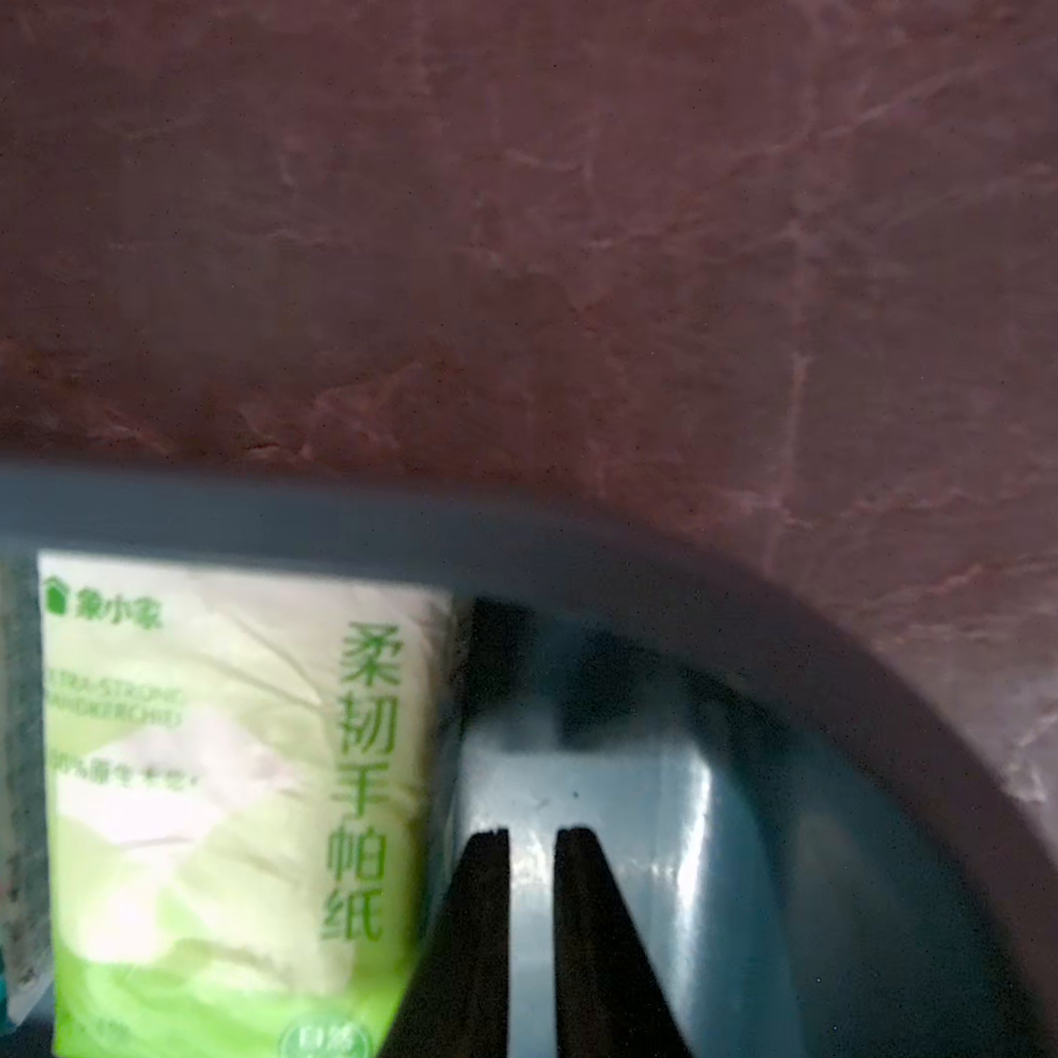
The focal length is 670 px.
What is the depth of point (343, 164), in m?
0.10
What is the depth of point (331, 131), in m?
0.10
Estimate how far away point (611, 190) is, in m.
0.10
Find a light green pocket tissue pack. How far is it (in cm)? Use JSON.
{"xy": [244, 694], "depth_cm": 8.1}
